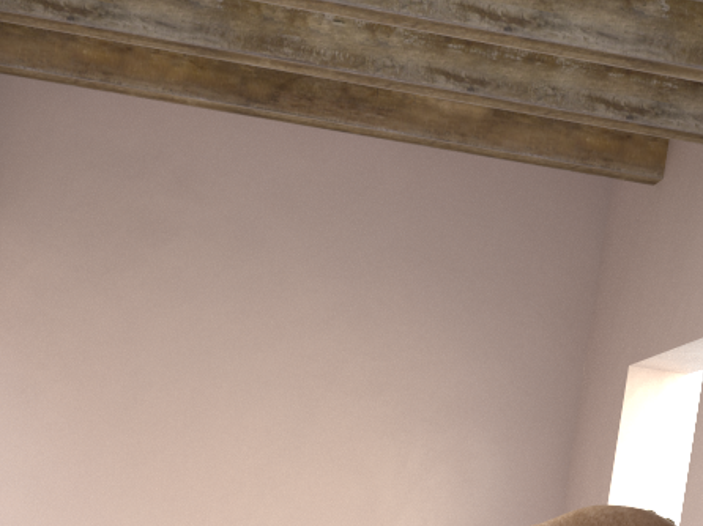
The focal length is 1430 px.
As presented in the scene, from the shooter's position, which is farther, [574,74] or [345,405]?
[345,405]

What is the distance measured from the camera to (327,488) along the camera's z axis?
598 cm

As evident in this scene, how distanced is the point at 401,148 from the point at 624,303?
3.72 feet

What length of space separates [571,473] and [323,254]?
54.0 inches

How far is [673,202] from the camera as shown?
18.3 feet

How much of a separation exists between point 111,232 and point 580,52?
2.19m

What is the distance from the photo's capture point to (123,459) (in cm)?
588

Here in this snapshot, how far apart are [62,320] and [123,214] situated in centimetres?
49

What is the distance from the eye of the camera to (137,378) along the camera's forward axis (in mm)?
5951

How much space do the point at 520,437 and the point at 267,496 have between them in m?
1.11

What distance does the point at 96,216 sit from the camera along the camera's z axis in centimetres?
605

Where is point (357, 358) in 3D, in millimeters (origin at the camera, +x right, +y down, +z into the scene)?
(25, 382, 6105)

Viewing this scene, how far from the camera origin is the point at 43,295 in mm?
5958

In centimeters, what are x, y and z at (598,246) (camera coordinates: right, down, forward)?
(103, -5, 635)

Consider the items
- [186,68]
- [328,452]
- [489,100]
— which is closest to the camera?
[489,100]

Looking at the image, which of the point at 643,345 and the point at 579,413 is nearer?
the point at 643,345

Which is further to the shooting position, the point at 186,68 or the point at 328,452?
the point at 328,452

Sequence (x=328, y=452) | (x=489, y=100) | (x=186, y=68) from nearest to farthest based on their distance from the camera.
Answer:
(x=489, y=100) < (x=186, y=68) < (x=328, y=452)

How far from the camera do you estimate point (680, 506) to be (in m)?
8.51

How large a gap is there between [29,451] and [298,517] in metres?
1.13

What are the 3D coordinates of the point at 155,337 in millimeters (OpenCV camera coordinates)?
(-796, 291, 5995)

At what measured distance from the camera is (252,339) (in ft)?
19.9

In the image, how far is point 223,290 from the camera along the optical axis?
6.07 meters
